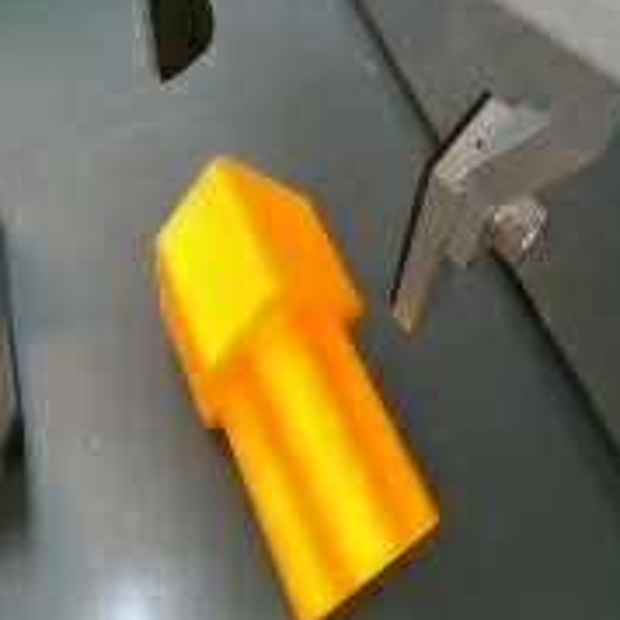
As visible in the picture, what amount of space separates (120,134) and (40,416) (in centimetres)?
11.4

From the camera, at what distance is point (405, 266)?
0.13 meters

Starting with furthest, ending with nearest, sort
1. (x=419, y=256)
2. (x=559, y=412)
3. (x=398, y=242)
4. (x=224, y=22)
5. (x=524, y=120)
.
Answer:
(x=224, y=22) > (x=398, y=242) > (x=559, y=412) > (x=419, y=256) > (x=524, y=120)

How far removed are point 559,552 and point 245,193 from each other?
145 mm

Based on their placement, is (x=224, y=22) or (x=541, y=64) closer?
(x=541, y=64)

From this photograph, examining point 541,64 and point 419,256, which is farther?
point 541,64

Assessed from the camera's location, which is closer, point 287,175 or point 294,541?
point 294,541

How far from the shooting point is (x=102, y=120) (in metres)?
0.26

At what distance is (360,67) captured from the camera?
298 mm

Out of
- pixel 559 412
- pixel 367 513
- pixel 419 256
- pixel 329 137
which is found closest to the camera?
pixel 419 256

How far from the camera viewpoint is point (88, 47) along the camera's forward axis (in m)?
0.28

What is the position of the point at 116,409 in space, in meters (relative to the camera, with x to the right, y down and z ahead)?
(-0.073, 0.028, 0.203)

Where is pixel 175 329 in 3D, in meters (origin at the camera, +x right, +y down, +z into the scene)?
(-0.048, 0.005, 0.193)

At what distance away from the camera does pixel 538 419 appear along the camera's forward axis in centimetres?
22.3

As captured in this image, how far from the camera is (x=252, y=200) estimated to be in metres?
0.17

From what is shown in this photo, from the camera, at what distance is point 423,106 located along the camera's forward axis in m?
0.28

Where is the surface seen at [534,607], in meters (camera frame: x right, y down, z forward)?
(0.075, 0.075, 0.194)

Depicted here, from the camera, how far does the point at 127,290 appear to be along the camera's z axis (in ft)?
0.73

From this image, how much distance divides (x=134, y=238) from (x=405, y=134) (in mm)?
142

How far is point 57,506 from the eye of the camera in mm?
186

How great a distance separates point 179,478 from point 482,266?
14.9 centimetres

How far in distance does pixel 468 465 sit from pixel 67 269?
0.566 feet

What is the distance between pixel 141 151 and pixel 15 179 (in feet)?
0.19
